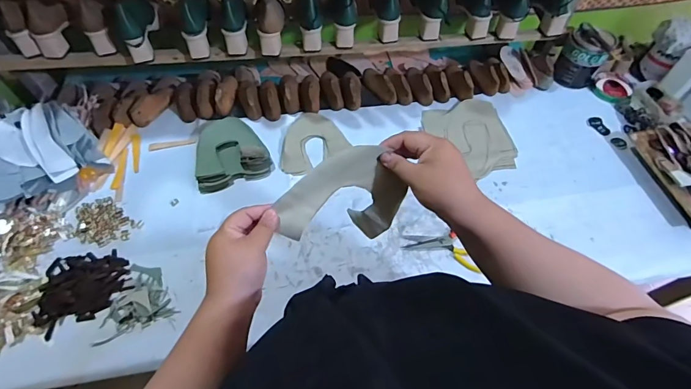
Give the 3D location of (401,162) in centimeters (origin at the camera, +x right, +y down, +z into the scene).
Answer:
(6.5, -3.7, 44.4)

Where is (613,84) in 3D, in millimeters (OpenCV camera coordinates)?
(739, -305, 1058)

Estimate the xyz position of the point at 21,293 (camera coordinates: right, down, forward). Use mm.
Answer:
(-626, 191, 740)

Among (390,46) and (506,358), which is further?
(390,46)

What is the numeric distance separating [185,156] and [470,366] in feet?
2.825

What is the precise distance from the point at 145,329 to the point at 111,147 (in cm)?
47.2

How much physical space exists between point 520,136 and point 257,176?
2.177ft

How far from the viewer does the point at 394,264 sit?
79.4cm

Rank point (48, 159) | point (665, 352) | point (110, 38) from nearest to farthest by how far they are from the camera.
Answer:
point (665, 352)
point (48, 159)
point (110, 38)

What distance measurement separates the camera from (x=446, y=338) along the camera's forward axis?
28.2 cm

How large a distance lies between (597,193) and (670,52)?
459 millimetres

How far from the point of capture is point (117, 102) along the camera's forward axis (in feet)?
3.181

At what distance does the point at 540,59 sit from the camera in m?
1.071

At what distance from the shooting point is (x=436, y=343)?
28.1 cm

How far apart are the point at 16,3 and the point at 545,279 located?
46.83 inches

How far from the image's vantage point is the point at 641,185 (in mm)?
911

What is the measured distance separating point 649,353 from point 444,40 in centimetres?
95.7

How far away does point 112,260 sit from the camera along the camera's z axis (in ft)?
2.588

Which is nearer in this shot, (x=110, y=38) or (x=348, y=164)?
(x=348, y=164)

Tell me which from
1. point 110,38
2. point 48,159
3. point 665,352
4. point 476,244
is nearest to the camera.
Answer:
point 665,352

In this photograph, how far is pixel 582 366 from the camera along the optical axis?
23.2cm

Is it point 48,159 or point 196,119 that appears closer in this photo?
point 48,159

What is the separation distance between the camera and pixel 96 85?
1.130 m
